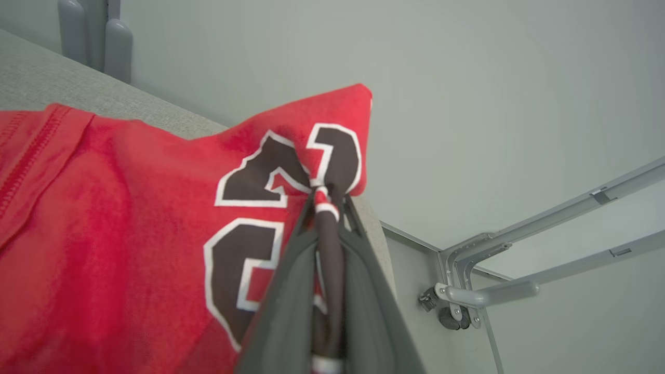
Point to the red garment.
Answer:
(119, 218)

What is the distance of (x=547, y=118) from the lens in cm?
47.5

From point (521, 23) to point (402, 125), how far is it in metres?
0.242

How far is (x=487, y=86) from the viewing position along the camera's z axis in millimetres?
450

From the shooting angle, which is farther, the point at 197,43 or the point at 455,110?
the point at 455,110

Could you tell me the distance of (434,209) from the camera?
2.364 feet

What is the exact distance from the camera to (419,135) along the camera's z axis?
54.1cm

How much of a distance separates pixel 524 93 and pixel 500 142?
0.109 meters

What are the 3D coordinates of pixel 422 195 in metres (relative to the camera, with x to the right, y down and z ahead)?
(0.247, 0.031, 0.685)

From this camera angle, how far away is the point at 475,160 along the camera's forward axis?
0.573 m

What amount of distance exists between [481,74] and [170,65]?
0.550 meters

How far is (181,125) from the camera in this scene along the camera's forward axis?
22.1cm

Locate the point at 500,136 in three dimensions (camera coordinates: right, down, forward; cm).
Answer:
(35.2, -9.8, 52.0)

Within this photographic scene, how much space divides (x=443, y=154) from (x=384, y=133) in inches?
5.88

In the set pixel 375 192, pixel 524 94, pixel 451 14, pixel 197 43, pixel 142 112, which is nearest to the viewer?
pixel 142 112

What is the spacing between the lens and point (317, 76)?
0.451 meters

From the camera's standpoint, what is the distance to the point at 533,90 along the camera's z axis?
44.6cm

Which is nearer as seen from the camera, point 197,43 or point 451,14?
point 451,14
